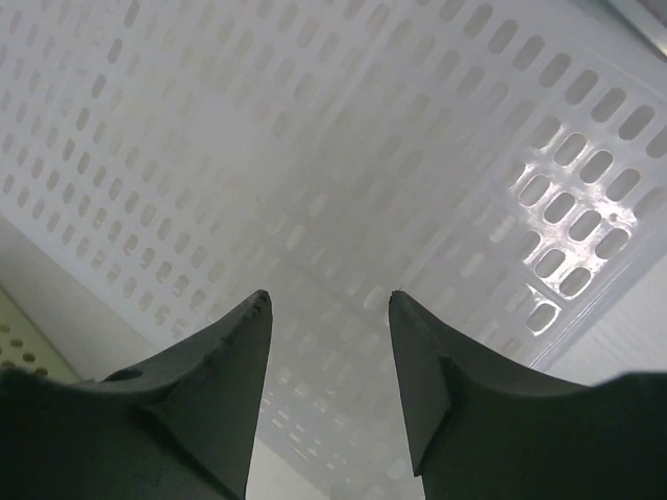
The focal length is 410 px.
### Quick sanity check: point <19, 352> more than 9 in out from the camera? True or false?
True

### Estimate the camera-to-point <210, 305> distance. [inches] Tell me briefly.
Roughly 11.3 in from the viewpoint.

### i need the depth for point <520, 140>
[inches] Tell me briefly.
8.6 in or so.

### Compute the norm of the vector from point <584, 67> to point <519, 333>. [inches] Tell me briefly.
The distance is about 5.8 in.

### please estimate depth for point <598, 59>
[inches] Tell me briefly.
Around 7.9 in.

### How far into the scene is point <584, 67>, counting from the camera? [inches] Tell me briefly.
8.1 in.

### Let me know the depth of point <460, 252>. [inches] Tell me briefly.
9.3 in from the camera.

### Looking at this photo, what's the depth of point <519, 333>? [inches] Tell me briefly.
Estimated at 9.3 in.

